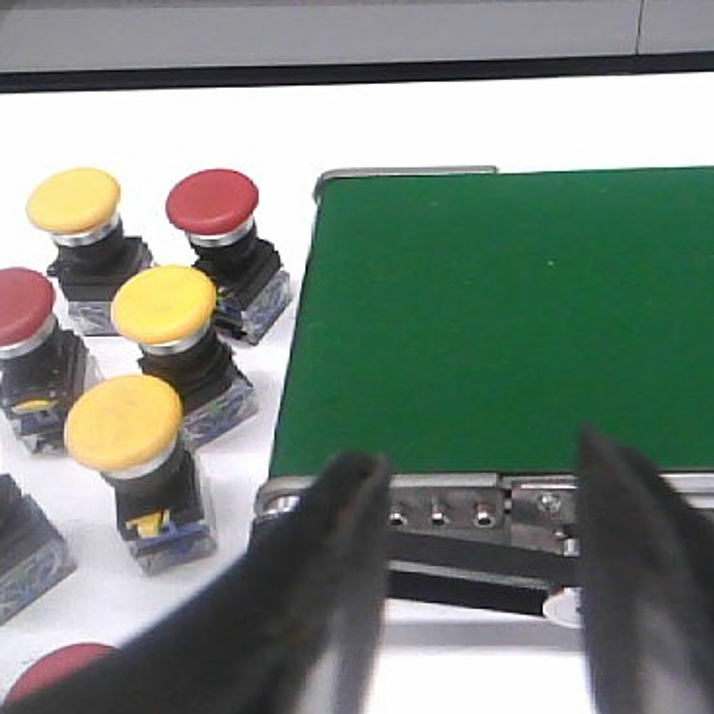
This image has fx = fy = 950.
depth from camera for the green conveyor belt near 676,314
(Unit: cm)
35.3

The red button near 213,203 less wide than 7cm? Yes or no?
Yes.

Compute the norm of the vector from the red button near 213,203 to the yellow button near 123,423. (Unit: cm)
11.0

